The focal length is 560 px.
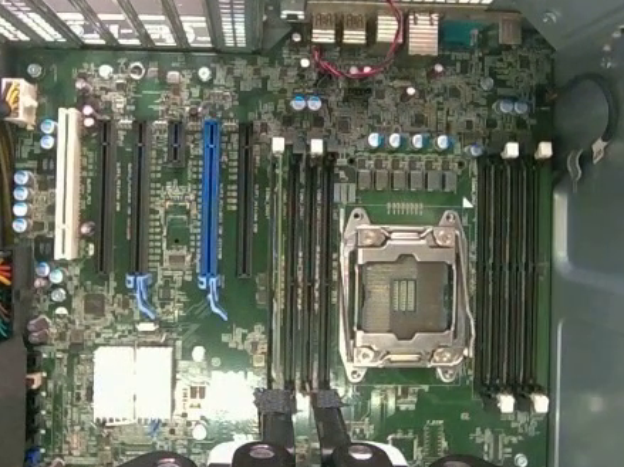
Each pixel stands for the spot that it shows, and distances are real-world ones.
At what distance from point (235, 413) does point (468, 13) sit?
268 mm

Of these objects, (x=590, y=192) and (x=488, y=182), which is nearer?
(x=590, y=192)

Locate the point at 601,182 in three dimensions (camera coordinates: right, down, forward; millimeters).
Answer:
(156, -28, 311)

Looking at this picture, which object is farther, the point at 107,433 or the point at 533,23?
the point at 107,433

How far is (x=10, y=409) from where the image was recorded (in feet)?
0.920

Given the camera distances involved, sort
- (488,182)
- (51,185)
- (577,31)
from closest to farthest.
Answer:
(577,31), (51,185), (488,182)

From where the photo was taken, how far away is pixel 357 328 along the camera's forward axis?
0.339 metres

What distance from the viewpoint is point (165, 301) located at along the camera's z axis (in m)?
0.329

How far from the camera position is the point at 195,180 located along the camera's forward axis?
1.077 feet

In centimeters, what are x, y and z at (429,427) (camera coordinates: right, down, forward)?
(7.0, 11.7, 35.0)

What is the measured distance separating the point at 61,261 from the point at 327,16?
0.211 m

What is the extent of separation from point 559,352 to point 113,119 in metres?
0.299

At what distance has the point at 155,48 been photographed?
12.71 inches

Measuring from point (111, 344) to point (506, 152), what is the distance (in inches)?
10.10

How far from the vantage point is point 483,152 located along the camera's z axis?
1.126 ft

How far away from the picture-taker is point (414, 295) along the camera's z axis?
34.3 centimetres

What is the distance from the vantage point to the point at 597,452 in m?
0.314

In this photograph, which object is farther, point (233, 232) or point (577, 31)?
point (233, 232)

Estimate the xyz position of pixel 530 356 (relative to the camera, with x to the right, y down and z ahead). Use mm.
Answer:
(132, 74, 352)

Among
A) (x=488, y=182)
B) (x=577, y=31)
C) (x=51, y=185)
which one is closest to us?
(x=577, y=31)

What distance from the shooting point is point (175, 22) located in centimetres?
27.4

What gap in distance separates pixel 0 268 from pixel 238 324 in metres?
0.135

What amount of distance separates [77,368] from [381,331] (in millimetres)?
181
